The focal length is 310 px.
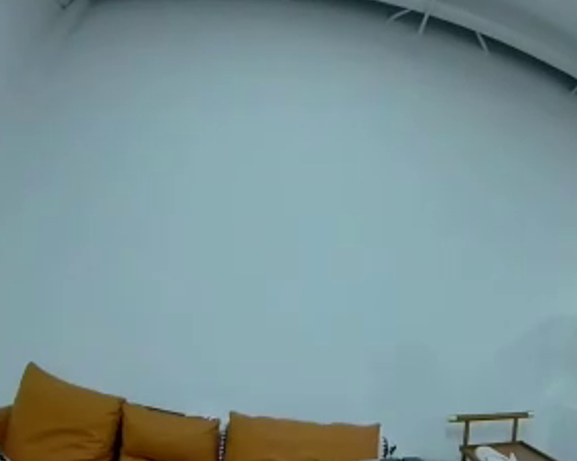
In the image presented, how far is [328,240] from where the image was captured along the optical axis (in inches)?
46.83

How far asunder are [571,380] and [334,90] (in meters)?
1.706

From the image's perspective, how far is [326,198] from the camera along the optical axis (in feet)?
4.068

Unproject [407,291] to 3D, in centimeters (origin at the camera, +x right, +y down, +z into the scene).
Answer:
(44.8, 22.5, 110.3)

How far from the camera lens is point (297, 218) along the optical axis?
1.225 meters

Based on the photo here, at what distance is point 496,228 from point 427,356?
2.136ft

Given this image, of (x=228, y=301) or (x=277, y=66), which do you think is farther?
(x=277, y=66)

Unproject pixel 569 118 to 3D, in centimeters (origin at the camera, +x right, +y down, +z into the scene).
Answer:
(149.0, -75.9, 128.4)

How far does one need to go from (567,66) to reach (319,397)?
2.125 metres

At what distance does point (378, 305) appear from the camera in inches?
43.23

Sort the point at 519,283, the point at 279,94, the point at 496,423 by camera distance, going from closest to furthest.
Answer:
the point at 496,423
the point at 519,283
the point at 279,94

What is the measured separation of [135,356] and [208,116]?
0.996 metres

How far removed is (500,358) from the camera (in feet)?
3.200

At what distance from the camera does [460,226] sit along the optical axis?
115.8cm

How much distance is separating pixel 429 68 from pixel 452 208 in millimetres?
759

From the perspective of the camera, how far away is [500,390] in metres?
0.933

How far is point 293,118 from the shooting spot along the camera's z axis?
1.357 metres

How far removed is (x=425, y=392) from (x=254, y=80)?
5.014 feet

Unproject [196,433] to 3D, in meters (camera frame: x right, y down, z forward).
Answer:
(-0.342, 0.626, 0.891)

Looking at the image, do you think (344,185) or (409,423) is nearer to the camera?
(409,423)

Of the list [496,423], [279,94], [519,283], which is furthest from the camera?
[279,94]

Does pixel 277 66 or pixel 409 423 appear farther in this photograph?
pixel 277 66

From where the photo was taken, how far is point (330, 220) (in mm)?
1212
